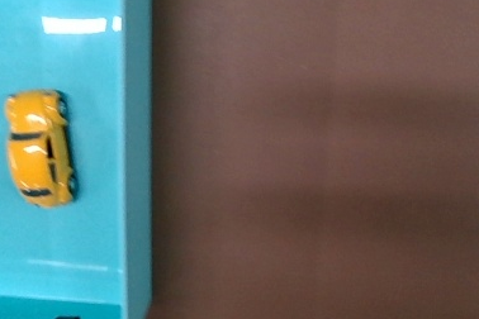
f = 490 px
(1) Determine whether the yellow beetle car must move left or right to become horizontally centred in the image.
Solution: right
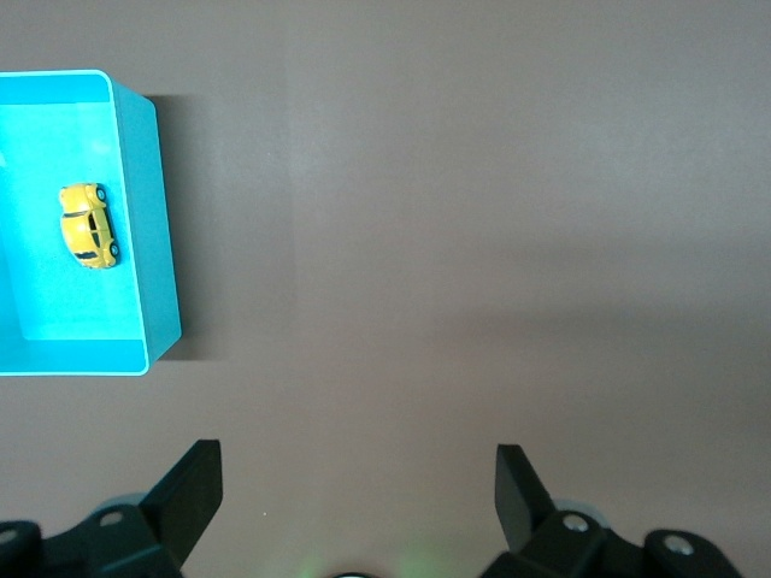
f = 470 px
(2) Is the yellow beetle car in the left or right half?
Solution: left
